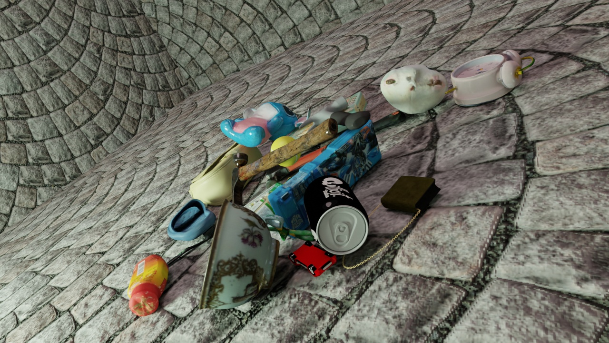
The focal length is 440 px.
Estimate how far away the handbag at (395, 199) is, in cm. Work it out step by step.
Edge pixels: (429, 177), (343, 267)
True size parallel to the image plane ≈ 18.0 cm
Size in the image = √((429 − 343)² + (267 − 177)²) = 124 px
Distance = focal length × true size / size in the image = 440 × 18.0 / 124 = 63.9 cm
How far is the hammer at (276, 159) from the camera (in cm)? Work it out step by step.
Edge pixels: (231, 196), (336, 121)
True size parallel to the image plane ≈ 25.5 cm
Size in the image = √((336 − 231)² + (196 − 121)²) = 129 px
Distance = focal length × true size / size in the image = 440 × 25.5 / 129 = 87.0 cm
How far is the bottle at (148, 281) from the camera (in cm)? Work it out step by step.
Edge pixels: (157, 254), (138, 316)
True size parallel to the image plane ≈ 11.7 cm
Size in the image = √((157 − 138)² + (316 − 254)²) = 65 px
Distance = focal length × true size / size in the image = 440 × 11.7 / 65 = 79.2 cm
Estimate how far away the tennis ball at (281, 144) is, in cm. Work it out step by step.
Edge pixels: (278, 137), (294, 163)
True size parallel to the image plane ≈ 6.5 cm
Size in the image = √((294 − 278)² + (163 − 137)²) = 31 px
Distance = focal length × true size / size in the image = 440 × 6.5 / 31 = 92.3 cm
